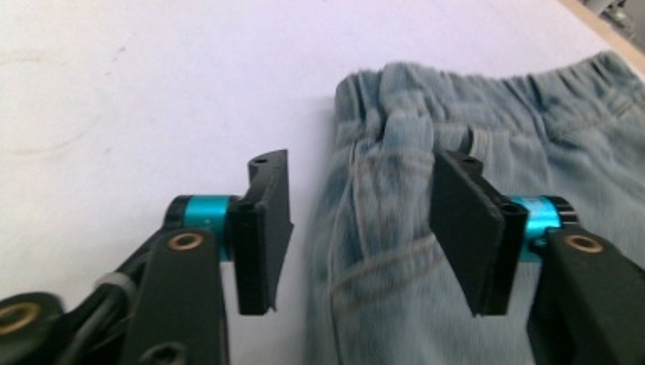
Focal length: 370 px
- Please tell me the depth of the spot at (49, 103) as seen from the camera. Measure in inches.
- 5.8 in
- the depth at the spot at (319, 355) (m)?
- 0.107 m
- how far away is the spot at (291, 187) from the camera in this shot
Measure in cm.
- 15.5 cm
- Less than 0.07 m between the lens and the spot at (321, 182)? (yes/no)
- no
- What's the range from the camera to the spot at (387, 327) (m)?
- 0.115 m
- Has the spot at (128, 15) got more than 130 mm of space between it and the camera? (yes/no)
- yes
